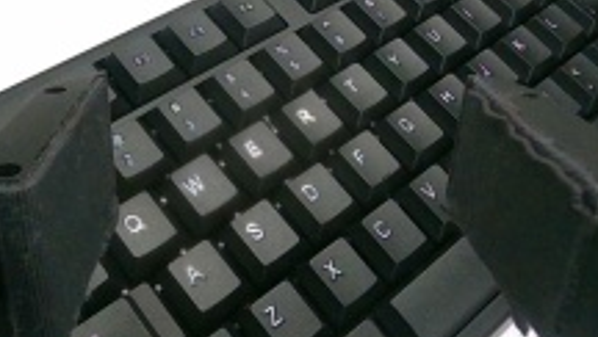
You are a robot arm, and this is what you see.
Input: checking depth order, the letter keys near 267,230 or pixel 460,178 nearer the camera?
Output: pixel 460,178
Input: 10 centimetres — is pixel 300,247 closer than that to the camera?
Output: no
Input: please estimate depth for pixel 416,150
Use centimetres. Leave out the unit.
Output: 17.1
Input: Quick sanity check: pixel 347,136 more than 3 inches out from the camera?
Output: yes
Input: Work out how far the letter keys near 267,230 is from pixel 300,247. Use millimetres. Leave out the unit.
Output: 9
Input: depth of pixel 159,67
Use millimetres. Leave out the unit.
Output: 164
